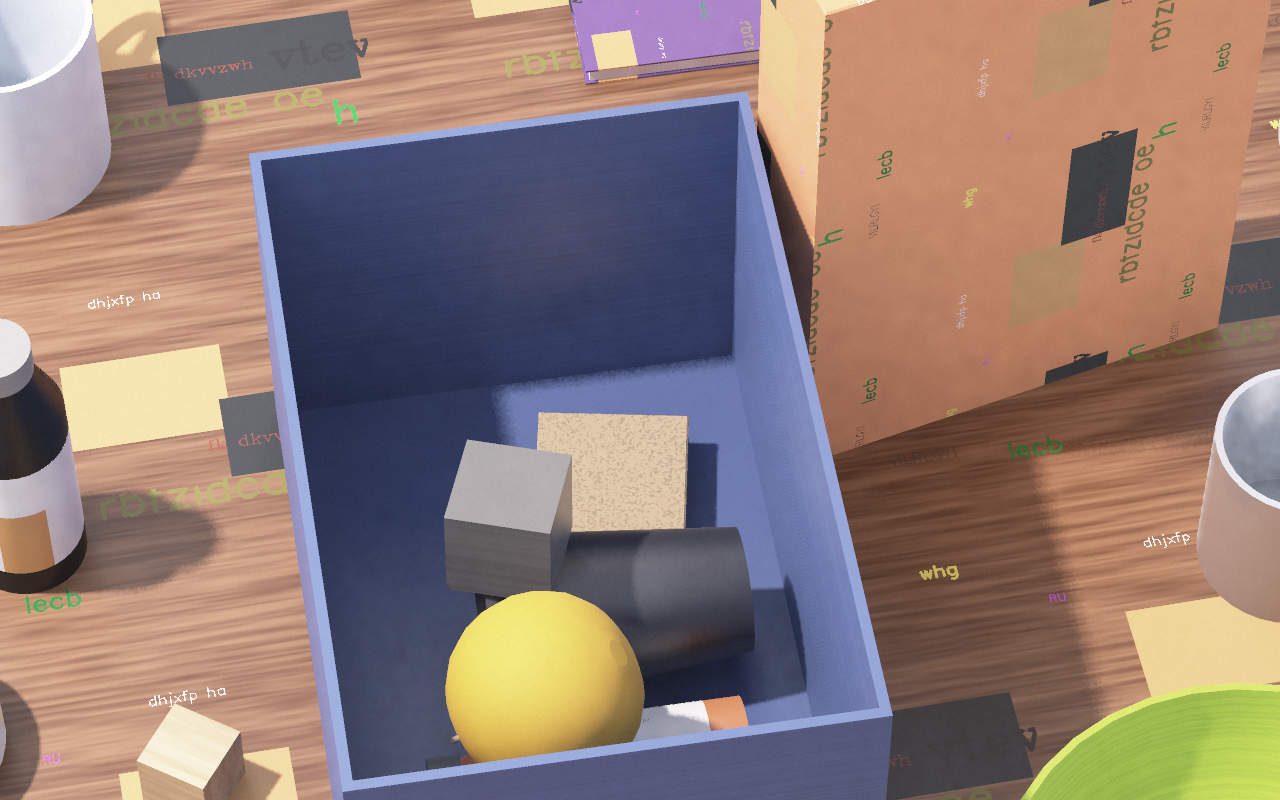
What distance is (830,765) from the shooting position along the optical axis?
168.4cm

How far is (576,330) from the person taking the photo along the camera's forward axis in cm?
194.1

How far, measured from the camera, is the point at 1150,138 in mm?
1856

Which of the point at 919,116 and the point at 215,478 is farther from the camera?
the point at 215,478

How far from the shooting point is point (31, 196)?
6.578 feet

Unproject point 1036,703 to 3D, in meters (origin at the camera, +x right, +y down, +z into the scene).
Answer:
(0.161, 0.123, 1.869)

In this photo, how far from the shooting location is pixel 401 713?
186.3 centimetres

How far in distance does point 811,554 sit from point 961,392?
174 millimetres

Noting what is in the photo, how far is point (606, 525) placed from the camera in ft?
6.207

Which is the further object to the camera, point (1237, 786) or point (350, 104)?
point (350, 104)

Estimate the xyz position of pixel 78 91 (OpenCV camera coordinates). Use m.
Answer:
(-0.241, -0.132, 1.977)

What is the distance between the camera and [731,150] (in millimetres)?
1863

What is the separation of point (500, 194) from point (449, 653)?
0.189 metres

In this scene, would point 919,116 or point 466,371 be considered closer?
point 919,116

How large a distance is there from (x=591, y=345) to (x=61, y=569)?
0.243 m

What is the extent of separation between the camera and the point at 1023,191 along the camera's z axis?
184.9 cm

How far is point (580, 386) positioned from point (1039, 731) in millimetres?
254

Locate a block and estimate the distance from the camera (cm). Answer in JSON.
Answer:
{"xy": [508, 520], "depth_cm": 177.9}
